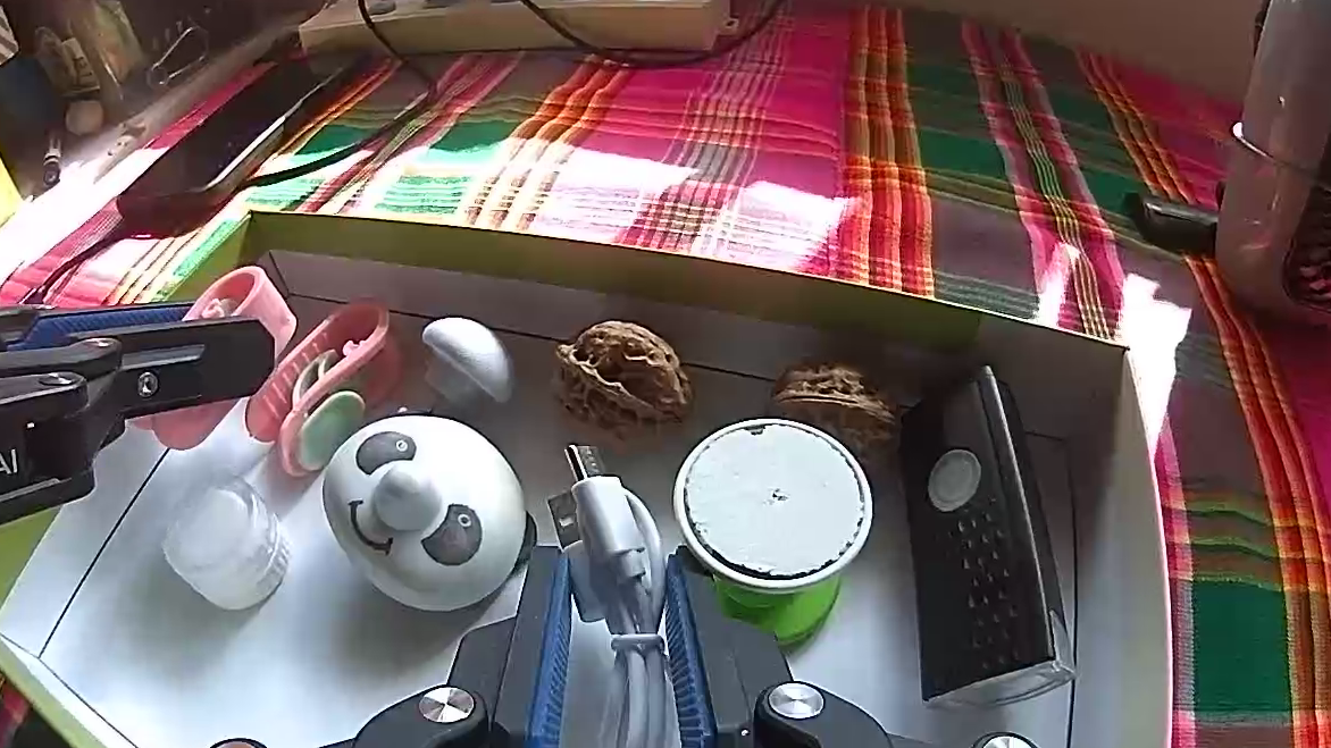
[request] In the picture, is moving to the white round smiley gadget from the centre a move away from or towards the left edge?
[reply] Towards.
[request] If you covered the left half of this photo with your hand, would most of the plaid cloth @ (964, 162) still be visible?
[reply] Yes.
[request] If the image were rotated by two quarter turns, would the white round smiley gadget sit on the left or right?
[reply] Right.
